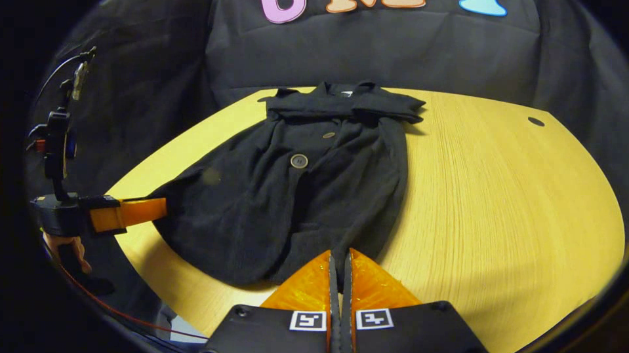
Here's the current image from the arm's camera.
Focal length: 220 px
Query: Depth of pixel (x=415, y=165) from the viewer in cm? Digits only.
Result: 26.4
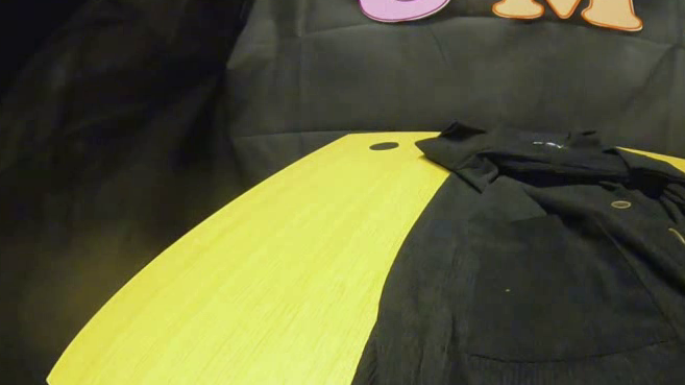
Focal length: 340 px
Query: Depth of pixel (x=571, y=182) from the viewer in cm? Digits only.
Result: 29.1
